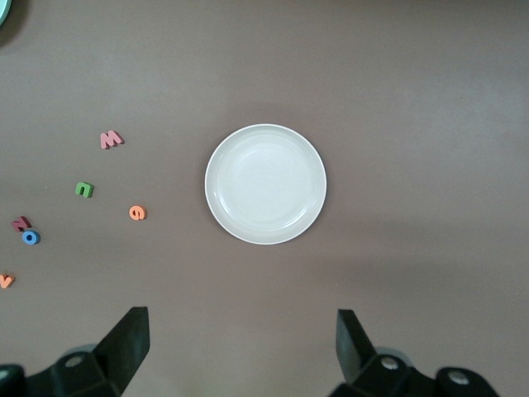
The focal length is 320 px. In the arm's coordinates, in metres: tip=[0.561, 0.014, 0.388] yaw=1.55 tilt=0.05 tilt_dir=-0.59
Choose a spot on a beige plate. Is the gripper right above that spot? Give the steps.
Beige plate: pixel (266, 184)
Spot straight below the gripper: (264, 198)
Gap right in the picture ~ 0.004 m
Gap up in the picture ~ 0.025 m
Picture right, in the arm's axes = (cos(yaw), sin(yaw)) = (cos(1.55), sin(1.55)) = (0.021, 1.000)
Picture up, in the arm's axes = (-sin(yaw), cos(yaw)) = (-1.000, 0.021)
Move = gap right * picture right + gap up * picture up = 0.004 * (0.021, 1.000) + 0.025 * (-1.000, 0.021) = (-0.025, 0.005) m
Goal = tip + move = (0.561, 0.014) + (-0.025, 0.005) = (0.536, 0.019) m
Length of the move = sqrt((-0.025)**2 + 0.005**2) = 0.025 m
Lined up (within 0.02 m)? 0.025 >= 0.02, so no
